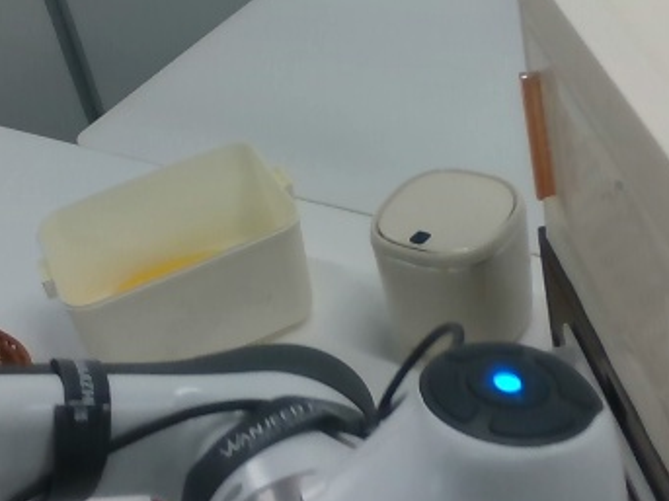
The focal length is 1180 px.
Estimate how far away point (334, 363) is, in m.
0.562
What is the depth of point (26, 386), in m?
0.505
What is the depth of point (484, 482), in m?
0.437
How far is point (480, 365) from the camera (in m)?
0.474
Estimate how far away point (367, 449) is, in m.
0.466
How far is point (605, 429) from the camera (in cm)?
45.4
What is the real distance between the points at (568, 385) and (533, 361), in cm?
1.8
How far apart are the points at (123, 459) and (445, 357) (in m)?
0.153
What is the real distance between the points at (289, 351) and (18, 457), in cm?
13.3
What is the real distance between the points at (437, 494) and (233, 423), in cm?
11.1
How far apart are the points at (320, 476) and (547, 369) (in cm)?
10.0
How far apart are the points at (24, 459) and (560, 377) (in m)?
0.227
